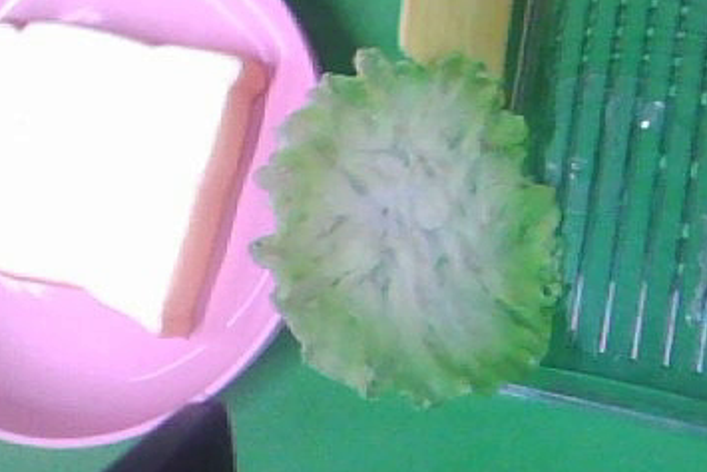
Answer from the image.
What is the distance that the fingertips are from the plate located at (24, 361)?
Straight-line range from the fingertips to the plate located at (24, 361): 33.2 centimetres.

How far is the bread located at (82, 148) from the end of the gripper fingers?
Measured from the fingertips, the bread located at (82, 148) is 31.0 centimetres away.

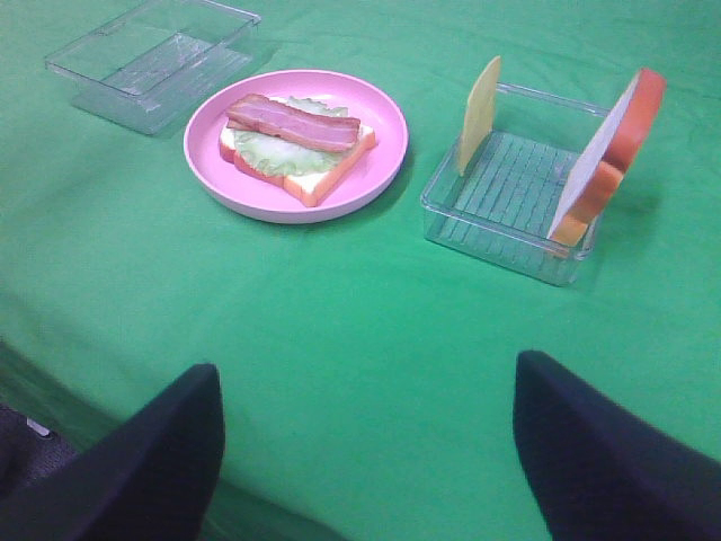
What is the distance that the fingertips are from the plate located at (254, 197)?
Straight-line range from the fingertips to the plate located at (254, 197): 39.6 centimetres.

